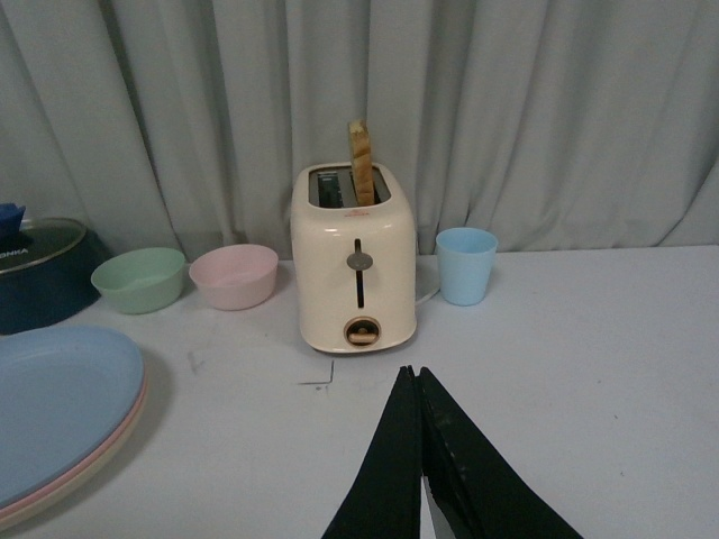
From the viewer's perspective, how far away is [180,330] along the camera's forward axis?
0.56 meters

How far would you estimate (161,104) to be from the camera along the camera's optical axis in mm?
565

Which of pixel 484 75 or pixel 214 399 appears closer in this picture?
pixel 214 399

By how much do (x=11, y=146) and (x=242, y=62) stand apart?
13.23 inches

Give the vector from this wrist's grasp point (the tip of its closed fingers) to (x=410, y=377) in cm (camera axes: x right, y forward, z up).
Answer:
(0.3, -0.7, 0.1)

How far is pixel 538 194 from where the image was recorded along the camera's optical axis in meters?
0.63

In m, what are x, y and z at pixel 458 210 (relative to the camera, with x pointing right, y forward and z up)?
(0.142, 0.645, 0.093)

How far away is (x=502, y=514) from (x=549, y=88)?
1.983 feet

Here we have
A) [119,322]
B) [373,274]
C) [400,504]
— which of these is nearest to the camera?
[400,504]

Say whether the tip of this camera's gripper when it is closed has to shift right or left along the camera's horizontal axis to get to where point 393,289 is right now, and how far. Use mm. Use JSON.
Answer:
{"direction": "right", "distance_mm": 27}

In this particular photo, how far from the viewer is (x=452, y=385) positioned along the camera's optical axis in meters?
0.46

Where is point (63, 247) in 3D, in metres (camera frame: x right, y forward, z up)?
(-0.384, 0.575, 0.036)

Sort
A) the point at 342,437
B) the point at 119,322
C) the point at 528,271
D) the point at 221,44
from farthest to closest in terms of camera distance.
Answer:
1. the point at 528,271
2. the point at 119,322
3. the point at 221,44
4. the point at 342,437

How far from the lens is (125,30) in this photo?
1.703ft

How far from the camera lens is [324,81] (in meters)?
0.55

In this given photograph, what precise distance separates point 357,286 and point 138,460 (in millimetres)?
254

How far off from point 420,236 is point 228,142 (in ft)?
1.00

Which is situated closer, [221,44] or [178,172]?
[221,44]

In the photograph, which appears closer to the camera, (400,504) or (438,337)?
(400,504)

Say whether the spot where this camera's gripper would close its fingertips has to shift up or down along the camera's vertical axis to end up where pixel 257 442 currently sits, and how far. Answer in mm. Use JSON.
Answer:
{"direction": "down", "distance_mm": 131}

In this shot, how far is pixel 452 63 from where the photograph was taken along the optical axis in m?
0.55

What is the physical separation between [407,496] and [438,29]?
1.887 ft

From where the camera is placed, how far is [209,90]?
1.824 ft

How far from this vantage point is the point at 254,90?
0.54 metres

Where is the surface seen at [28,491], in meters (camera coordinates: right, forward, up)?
(-0.240, 0.322, -0.157)

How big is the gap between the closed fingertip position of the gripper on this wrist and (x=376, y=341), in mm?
380

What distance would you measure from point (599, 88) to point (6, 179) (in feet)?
2.61
